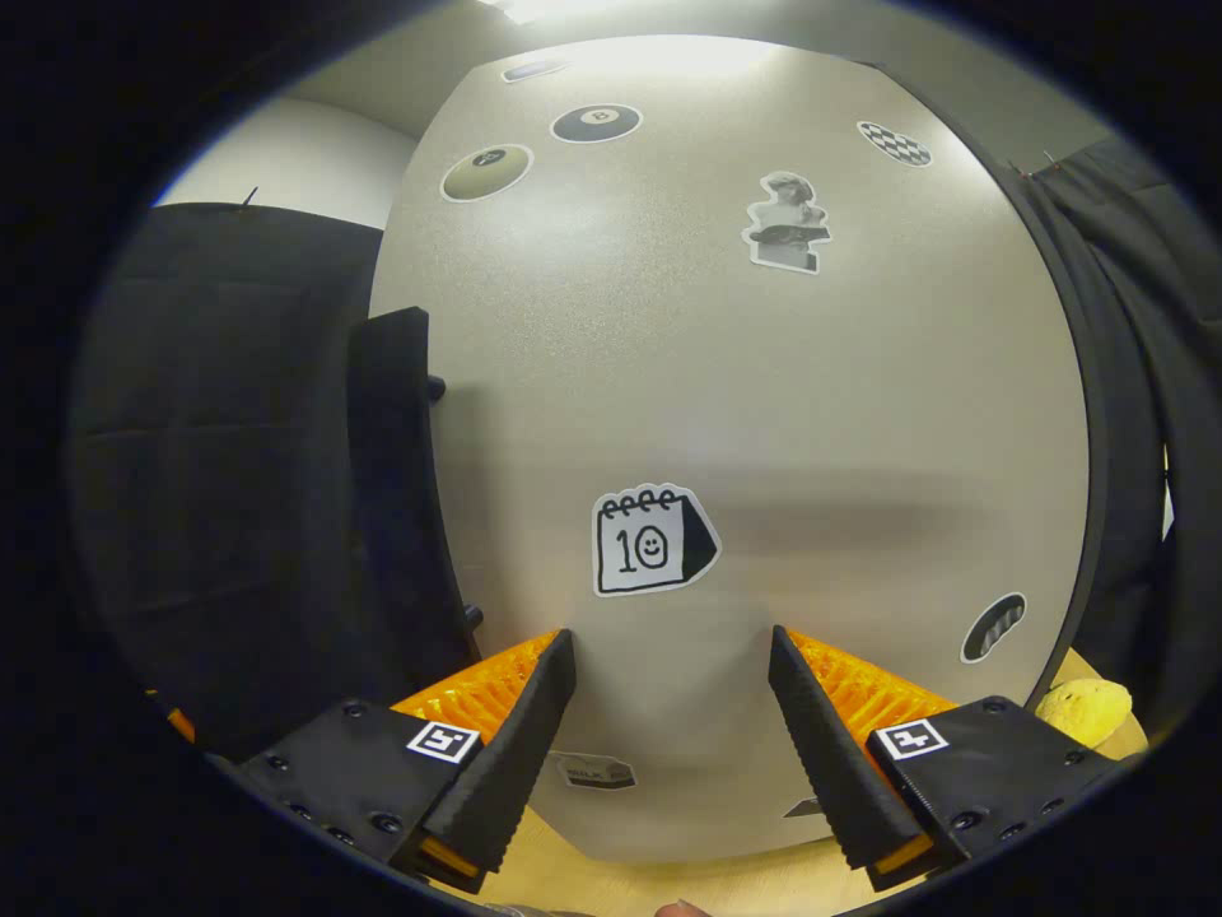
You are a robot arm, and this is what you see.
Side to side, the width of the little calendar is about 1.7 in.
